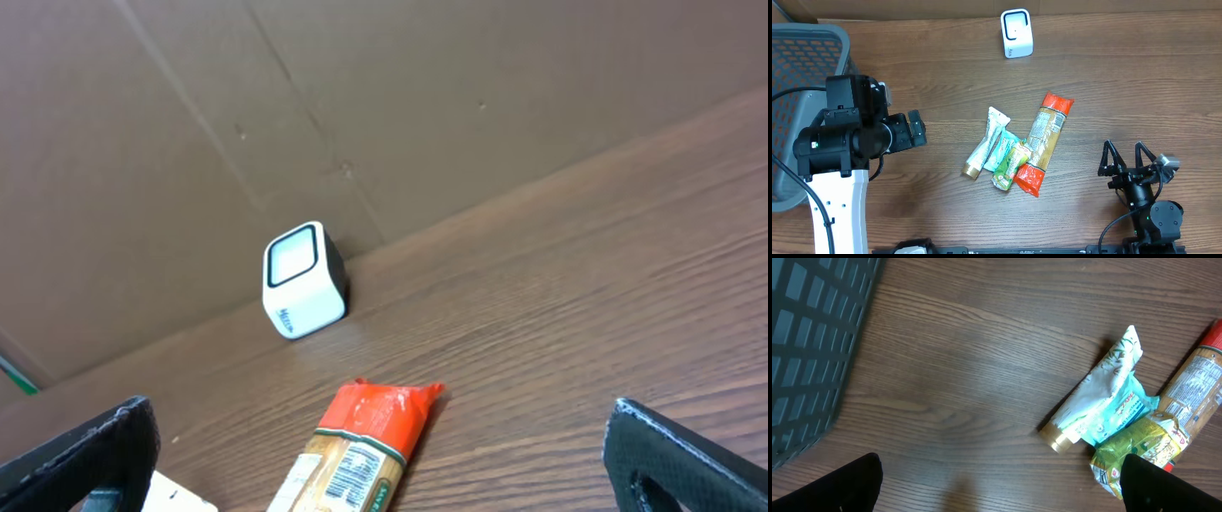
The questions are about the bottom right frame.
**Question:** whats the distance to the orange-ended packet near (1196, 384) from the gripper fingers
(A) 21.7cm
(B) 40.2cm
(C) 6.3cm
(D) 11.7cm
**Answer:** B

